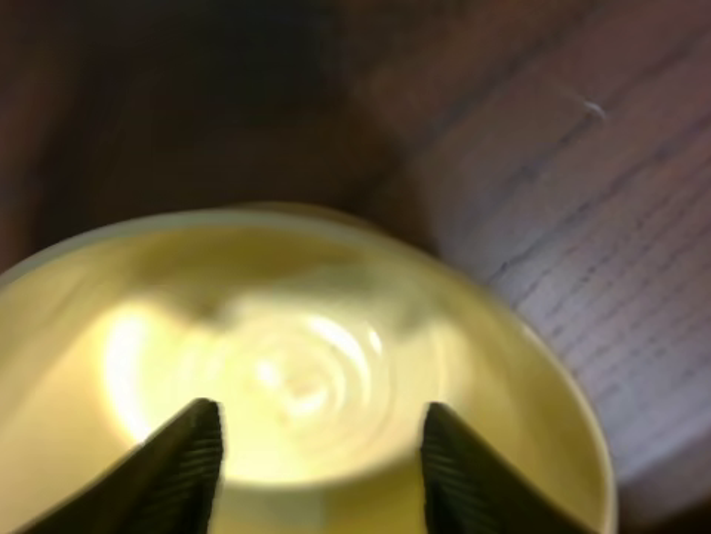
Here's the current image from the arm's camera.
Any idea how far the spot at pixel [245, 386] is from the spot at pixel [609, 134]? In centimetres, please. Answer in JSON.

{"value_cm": 10.1}

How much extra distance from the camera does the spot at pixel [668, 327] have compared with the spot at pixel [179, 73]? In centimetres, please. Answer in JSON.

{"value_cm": 2.5}

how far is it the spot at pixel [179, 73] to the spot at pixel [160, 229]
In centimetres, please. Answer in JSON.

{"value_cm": 3.4}

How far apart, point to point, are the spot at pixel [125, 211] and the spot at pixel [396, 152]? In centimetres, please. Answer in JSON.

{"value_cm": 6.3}

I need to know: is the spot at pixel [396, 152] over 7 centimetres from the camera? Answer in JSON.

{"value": true}

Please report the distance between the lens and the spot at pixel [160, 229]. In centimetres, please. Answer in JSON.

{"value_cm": 10.6}

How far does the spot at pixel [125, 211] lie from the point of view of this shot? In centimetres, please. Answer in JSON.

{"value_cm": 10.7}

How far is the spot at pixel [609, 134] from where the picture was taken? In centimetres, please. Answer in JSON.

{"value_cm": 10.3}

